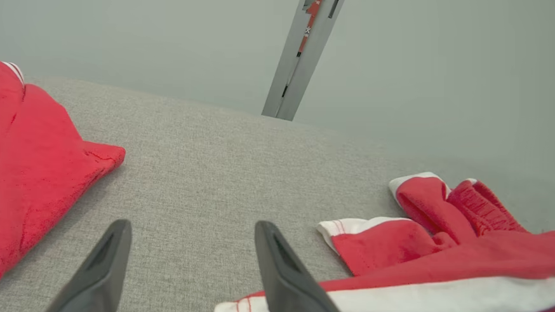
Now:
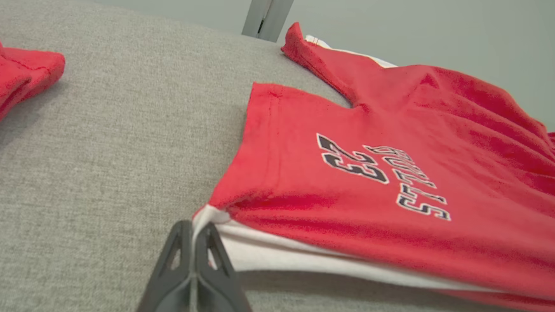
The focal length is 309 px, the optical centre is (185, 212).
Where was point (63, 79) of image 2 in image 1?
[122, 164]
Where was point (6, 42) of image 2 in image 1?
[81, 134]
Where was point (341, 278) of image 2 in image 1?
out of view
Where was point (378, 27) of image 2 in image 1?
[390, 98]
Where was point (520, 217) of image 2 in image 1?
hidden
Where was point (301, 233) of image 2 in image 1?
hidden
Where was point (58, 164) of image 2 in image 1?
hidden
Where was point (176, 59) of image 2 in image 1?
[206, 144]
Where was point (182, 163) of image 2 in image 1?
[208, 230]
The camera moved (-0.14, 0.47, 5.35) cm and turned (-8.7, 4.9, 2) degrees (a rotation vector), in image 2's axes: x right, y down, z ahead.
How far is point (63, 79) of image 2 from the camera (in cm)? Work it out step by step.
Match in image 1: (122, 164)
Lens distortion: small
With the camera's turn undone = (122, 164) rotated by (8.7, -4.9, -2) degrees = (88, 116)
Disparity in y = 116 - 79 = 37 px
Pixels from centre = 116 - 212 = -96 px
Depth = (focal length * move down - pixels from centre * move ahead) / disparity = (309 * 0.47 - (-96) * 5.35) / 37 = (145.23 - (-513.6)) / 37 = 658.83 / 37 = 17.8 cm
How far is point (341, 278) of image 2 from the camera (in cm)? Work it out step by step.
Match in image 1: out of view, so can't triangulate
Estimated depth ≈ 13.8 cm
